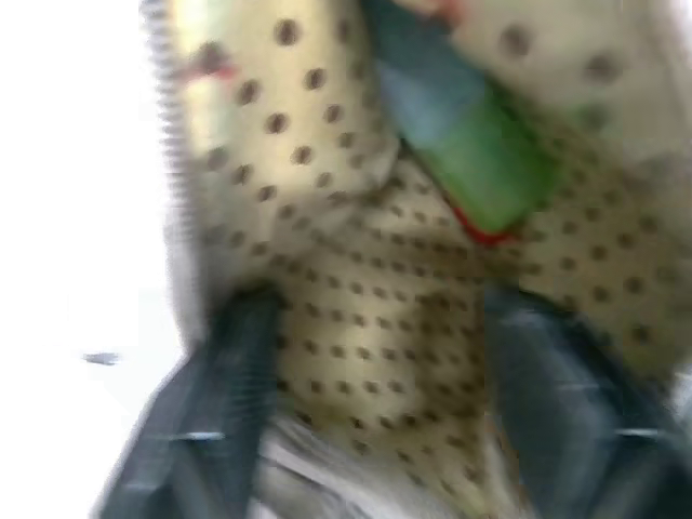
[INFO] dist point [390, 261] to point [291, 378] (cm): 4
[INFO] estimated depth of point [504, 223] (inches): 4
